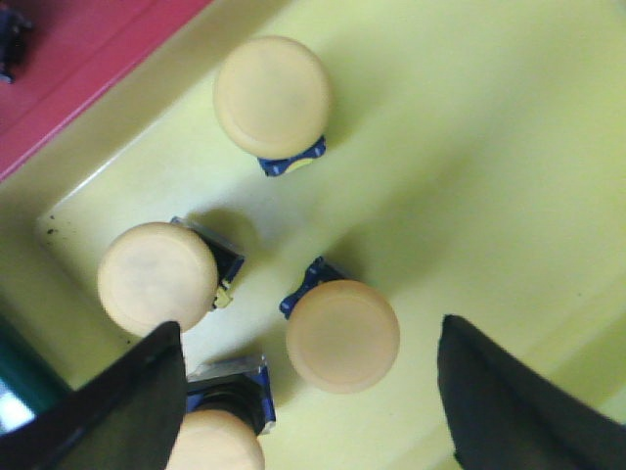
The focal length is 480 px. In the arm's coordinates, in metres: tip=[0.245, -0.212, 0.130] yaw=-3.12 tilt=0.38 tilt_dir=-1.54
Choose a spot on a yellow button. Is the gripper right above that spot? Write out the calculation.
Yellow button: pixel (272, 85)
Spot straight below the gripper: (321, 321)
Error right in the picture ≈ -0.014 m
Error up in the picture ≈ 0.077 m
Picture right, in the arm's axes = (cos(yaw), sin(yaw)) = (cos(-3.12), sin(-3.12)) = (-1.000, -0.022)
Picture up, in the arm's axes = (-sin(yaw), cos(yaw)) = (0.022, -1.000)
Move = error right × picture right + error up × picture up = -0.014 × (-1.000, -0.022) + 0.077 × (0.022, -1.000) = (0.016, -0.077) m
New position = tip + move = (0.245, -0.212) + (0.016, -0.077) = (0.261, -0.289) m
Length of the move = √(0.016² + (-0.077)²) = 0.079 m
Lined up (within 0.02 m)? 0.079 ≥ 0.02, so no
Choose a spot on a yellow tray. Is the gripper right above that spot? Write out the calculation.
Yellow tray: pixel (466, 188)
Spot straight below the gripper: (321, 321)
Error right in the picture ≈ 0.070 m
Error up in the picture ≈ 0.049 m
Picture right, in the arm's axes = (cos(yaw), sin(yaw)) = (cos(-3.12), sin(-3.12)) = (-1.000, -0.022)
Picture up, in the arm's axes = (-sin(yaw), cos(yaw)) = (0.022, -1.000)
Move = error right × picture right + error up × picture up = 0.070 × (-1.000, -0.022) + 0.049 × (0.022, -1.000) = (-0.069, -0.051) m
New position = tip + move = (0.245, -0.212) + (-0.069, -0.051) = (0.176, -0.263) m
Length of the move = √((-0.069)² + (-0.051)²) = 0.086 m
Lined up (within 0.02 m)? 0.086 ≥ 0.02, so no
